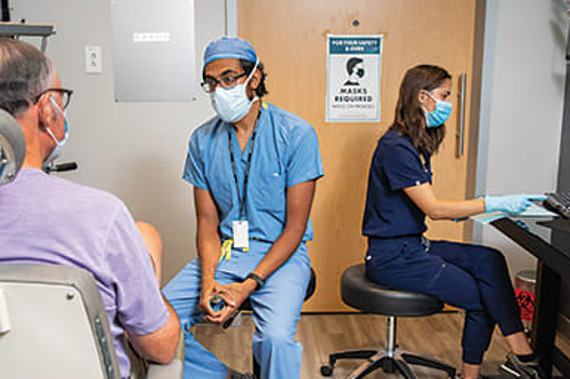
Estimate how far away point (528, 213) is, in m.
2.152
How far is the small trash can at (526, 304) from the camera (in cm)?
280.5
